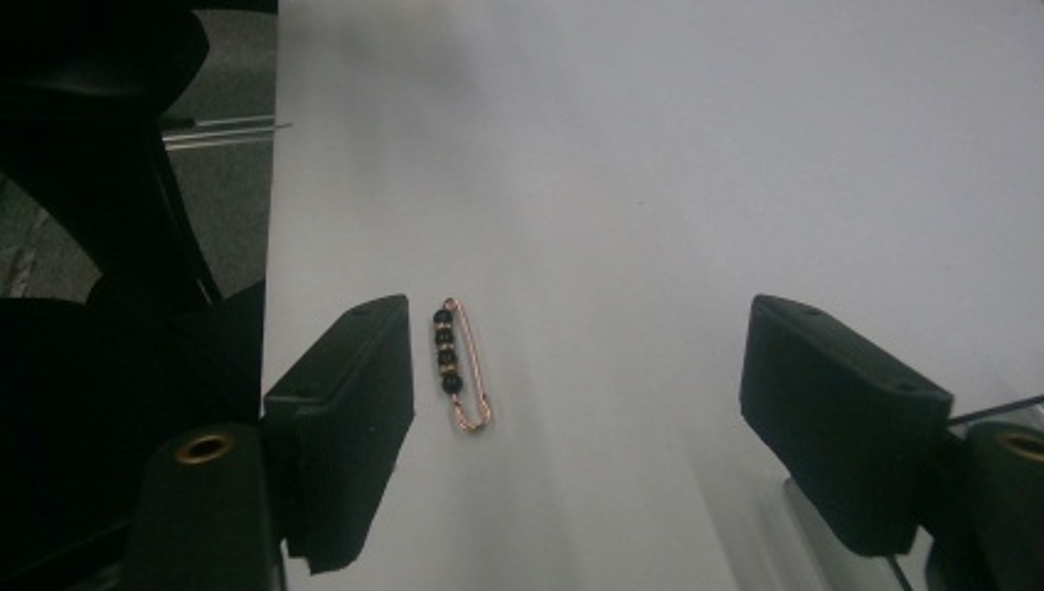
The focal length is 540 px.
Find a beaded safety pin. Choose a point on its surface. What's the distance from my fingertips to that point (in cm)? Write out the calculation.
Where the fingertips would meet: at (563, 326), depth ≈ 11.2 cm
Beaded safety pin: at (451, 311), depth ≈ 21.6 cm
Ahead = object depth - fingertip depth = 21.6 - 11.2 = 10.4 cm
Right of the fingertips ≈ -3.7 cm
Down from the fingertips ≈ 0.0 cm
Distance = √(ahead² + right² + down²) = √(10.4² + (-3.7)² + 0.0²) = 11.0 cm
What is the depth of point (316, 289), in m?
0.22
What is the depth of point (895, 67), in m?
0.32
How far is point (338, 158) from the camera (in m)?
0.26
